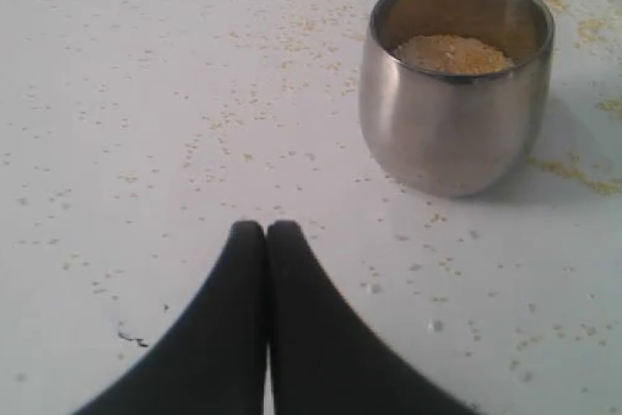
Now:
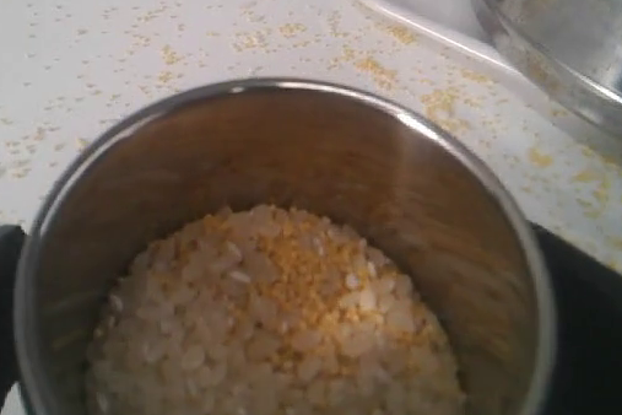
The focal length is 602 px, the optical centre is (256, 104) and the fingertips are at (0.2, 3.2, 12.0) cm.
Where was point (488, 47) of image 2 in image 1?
out of view
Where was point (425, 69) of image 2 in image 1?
[590, 6]
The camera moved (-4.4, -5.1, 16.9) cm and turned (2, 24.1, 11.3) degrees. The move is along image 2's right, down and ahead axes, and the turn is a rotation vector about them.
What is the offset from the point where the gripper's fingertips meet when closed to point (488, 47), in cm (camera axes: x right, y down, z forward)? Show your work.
In image 1: out of view, so can't triangulate
Depth by eye ~ 22.0 cm
Right of the camera = (x - centre x) * depth / focal length = (488 - 256) * 22.0 / 602 = 8.5 cm
Down from the camera = (y - centre y) * depth / focal length = (47 - 104) * 22.0 / 602 = -2.1 cm
From the fingertips = (right, down, depth) - fingertips = (8.5, -2.1, 22.0) - (0.2, 3.2, 12.0) = (8.3, -5.3, 10.0) cm
If I closed now, would that point be between the fingertips? no
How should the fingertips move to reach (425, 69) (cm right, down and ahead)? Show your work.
In image 1: (590, 6)
Lens distortion: small
Without the rotation = (590, 6) rotated by (-2, -24.1, -11.3) degrees = (289, 5)
Shift in x = 289 - 425 = -136 px
Pixels from centre = 289 - 256 = 33 px
Depth = (focal length * move right - pixels from centre * move ahead) / shift = (602 * (-4.4) - 33 * 16.9) / (-136) = (-2648.8 - 557.7) / (-136) = -3206.5 / (-136) = 23.6 cm
Right of the camera = (x - centre x) * depth / focal length = (425 - 256) * 23.6 / 602 = 6.6 cm
Down from the camera = (y - centre y) * depth / focal length = (69 - 104) * 23.6 / 602 = -1.4 cm
From the fingertips = (right, down, depth) - fingertips = (6.6, -1.4, 23.6) - (0.2, 3.2, 12.0) = (6.4, -4.6, 11.6) cm
If I closed now, would that point be between the fingertips? no
